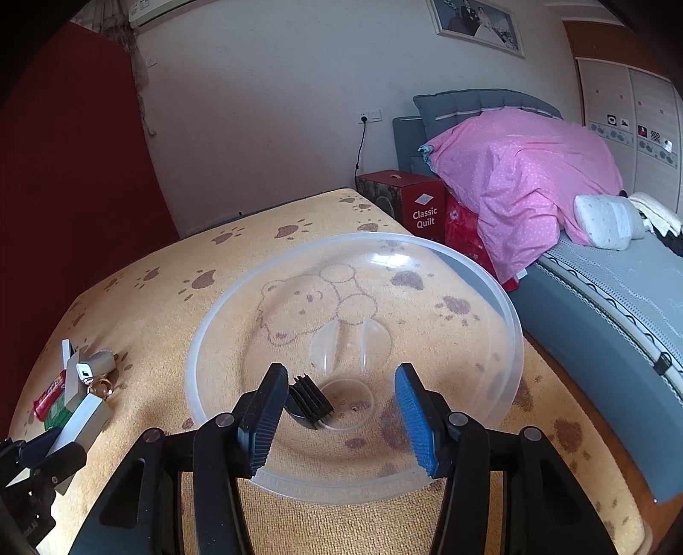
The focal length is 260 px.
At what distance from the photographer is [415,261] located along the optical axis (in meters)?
0.245

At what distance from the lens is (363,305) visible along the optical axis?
220 millimetres

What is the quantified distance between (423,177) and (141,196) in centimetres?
151.5

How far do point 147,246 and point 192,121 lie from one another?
32.15 inches

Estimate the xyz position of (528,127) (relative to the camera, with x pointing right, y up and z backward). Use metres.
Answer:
(0.945, 0.886, -0.867)

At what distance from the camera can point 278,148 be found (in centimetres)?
136.4

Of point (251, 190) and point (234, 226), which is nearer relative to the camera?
point (234, 226)

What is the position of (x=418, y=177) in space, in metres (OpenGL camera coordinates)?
(0.410, 0.678, -1.290)

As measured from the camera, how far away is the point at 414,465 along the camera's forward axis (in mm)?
114

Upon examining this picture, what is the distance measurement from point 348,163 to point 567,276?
1381 millimetres

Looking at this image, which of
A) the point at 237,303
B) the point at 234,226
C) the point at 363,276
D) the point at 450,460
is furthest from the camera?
the point at 234,226

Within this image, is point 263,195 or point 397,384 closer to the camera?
point 397,384

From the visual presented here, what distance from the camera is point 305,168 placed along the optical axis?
1477mm

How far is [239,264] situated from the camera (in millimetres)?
323

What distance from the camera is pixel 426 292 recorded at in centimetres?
22.1

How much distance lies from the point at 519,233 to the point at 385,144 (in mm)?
1091

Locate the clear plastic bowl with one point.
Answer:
(503, 316)

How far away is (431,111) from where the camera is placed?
1.223m
